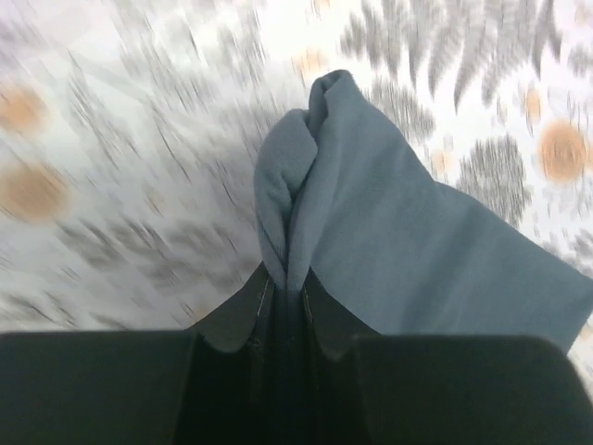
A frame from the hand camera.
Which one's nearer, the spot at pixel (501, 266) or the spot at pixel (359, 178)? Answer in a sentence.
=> Measured from the camera, the closer of the spot at pixel (501, 266) and the spot at pixel (359, 178) is the spot at pixel (359, 178).
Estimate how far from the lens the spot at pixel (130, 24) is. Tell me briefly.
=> The spot at pixel (130, 24) sits 6.9 inches from the camera.
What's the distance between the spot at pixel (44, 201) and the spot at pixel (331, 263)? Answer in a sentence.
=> The distance from the spot at pixel (44, 201) to the spot at pixel (331, 263) is 5.8 inches.
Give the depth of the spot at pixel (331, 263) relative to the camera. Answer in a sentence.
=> The estimated depth of the spot at pixel (331, 263) from the camera is 7.8 inches.
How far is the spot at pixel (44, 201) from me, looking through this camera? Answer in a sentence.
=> Looking through the camera, the spot at pixel (44, 201) is about 6.8 inches away.
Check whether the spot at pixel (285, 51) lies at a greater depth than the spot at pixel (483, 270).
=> No
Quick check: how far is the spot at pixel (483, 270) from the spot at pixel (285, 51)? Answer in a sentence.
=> The distance of the spot at pixel (483, 270) from the spot at pixel (285, 51) is about 7.0 inches.
